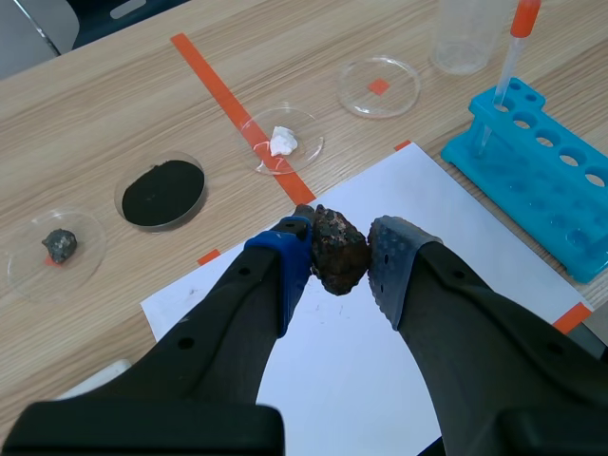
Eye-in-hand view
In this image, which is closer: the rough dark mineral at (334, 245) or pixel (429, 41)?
rough dark mineral at (334, 245)

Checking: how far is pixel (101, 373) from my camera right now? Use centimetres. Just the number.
27.4

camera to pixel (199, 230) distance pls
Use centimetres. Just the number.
34.5

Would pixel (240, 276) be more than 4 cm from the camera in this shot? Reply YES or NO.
YES.

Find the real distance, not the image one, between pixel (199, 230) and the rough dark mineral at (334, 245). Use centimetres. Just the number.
23.4

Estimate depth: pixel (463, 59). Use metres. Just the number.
0.403

